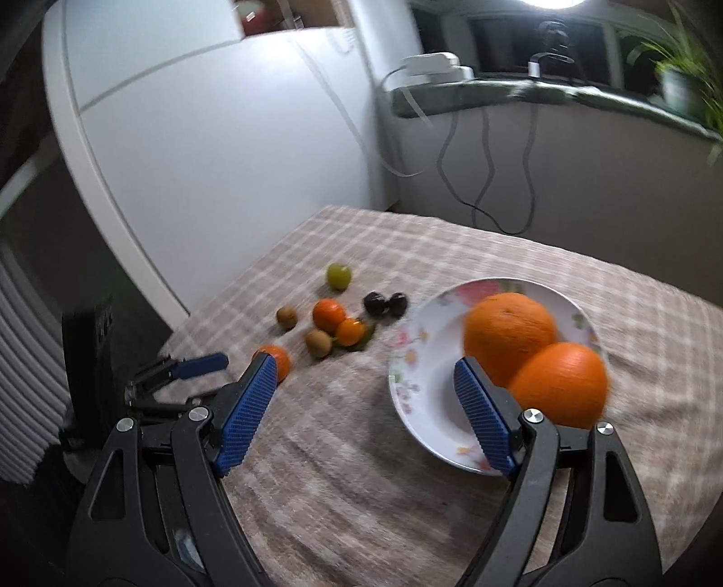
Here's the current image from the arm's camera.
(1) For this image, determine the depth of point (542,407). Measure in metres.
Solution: roughly 0.110 m
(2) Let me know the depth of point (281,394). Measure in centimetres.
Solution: roughly 24.5 cm
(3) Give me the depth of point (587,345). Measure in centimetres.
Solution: roughly 16.7 cm
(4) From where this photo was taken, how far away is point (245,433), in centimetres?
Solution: roughly 7.9 cm
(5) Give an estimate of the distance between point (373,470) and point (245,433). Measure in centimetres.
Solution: roughly 13.6 cm
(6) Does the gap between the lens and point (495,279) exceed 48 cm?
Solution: no
